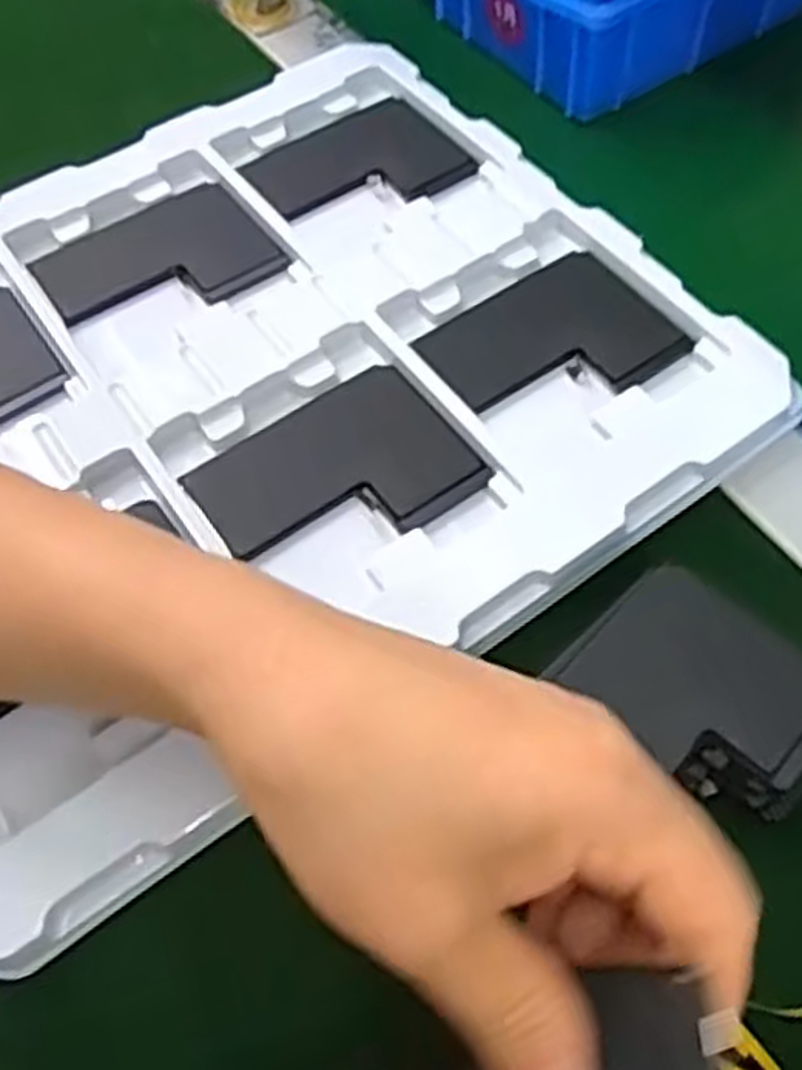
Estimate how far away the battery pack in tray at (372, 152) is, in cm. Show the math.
Endpoints: (238, 170), (478, 164)
Actual span ≈ 10.9 cm
Span in pixels = sqrt((478 - 238)^2 + (170 - 164)^2) = 240 px
Focal length ≈ 1010 px
Distance from the camera = focal length * actual span / span in pixels = 1010 * 10.9 / 240 = 45.9 cm
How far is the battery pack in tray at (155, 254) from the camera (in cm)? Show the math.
Endpoints: (58, 312), (257, 221)
Actual span ≈ 9.2 cm
Span in pixels = sqrt((257 - 58)^2 + (312 - 221)^2) = 219 px
Distance from the camera = focal length * actual span / span in pixels = 1010 * 9.2 / 219 = 42.4 cm
